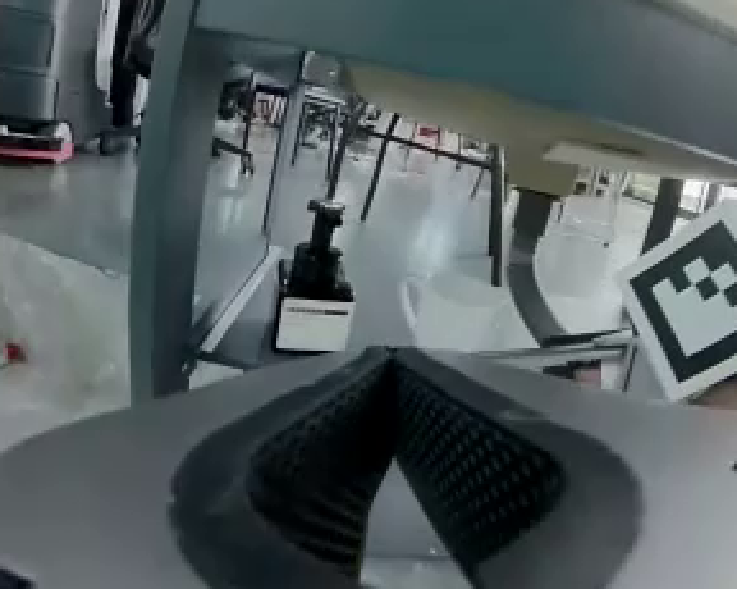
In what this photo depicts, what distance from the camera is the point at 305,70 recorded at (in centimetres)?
46.9

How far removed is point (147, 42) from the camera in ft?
3.579

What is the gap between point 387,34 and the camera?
162 millimetres

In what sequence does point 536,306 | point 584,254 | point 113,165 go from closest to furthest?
point 536,306
point 113,165
point 584,254

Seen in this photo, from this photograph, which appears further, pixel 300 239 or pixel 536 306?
pixel 300 239

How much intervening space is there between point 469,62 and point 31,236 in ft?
2.820

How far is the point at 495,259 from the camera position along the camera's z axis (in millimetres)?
857

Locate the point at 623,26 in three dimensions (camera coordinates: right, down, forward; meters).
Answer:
(0.146, -0.140, 0.155)

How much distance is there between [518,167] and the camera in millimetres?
369

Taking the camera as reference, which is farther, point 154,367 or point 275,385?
point 154,367

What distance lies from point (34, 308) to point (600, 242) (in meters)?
2.342

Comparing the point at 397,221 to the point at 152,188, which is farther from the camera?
the point at 397,221

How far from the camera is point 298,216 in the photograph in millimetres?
1210

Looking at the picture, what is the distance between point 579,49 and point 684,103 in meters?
0.083

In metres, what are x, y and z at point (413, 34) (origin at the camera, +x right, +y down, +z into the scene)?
(0.022, -0.128, 0.162)

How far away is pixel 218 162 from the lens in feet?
5.454

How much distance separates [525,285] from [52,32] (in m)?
1.386

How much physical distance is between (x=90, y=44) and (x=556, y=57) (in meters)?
1.553

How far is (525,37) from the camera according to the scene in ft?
0.528

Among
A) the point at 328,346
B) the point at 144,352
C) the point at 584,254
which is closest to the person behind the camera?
the point at 144,352

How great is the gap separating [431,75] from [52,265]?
781mm

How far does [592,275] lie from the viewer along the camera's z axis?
1.410 meters

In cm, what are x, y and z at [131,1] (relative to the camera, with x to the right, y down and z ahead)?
(-108.3, -119.3, 121.9)
